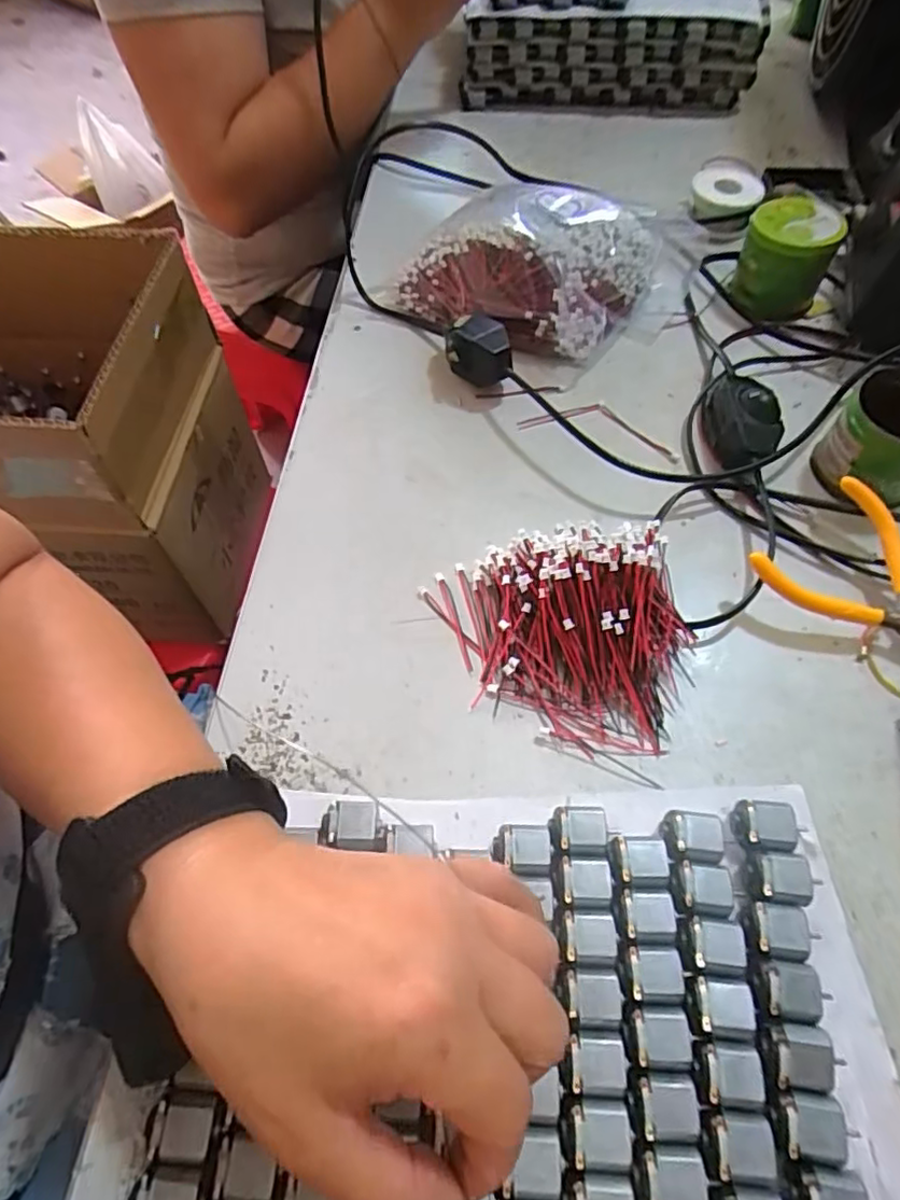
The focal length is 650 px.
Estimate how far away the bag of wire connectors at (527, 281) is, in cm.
44.7
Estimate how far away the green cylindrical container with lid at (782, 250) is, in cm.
43.6
